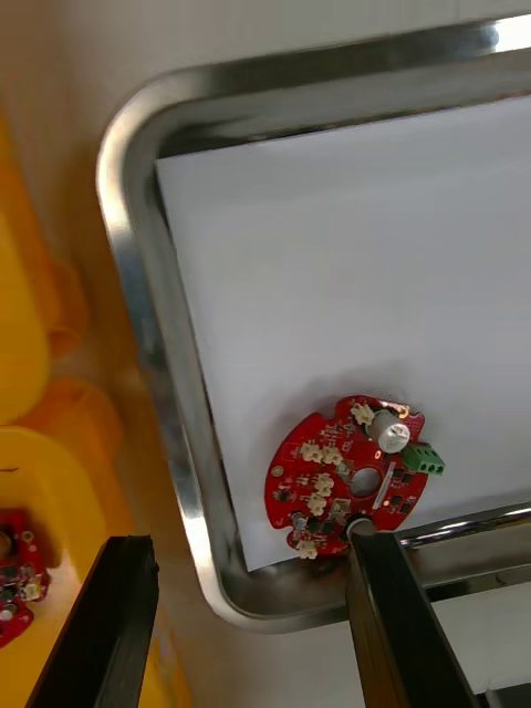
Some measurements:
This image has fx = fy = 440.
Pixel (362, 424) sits 21 cm from the camera.
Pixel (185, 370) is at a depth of 19 cm.
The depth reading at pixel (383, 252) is 20 cm.
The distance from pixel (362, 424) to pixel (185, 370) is 9 cm.
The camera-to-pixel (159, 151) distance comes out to 17 cm.
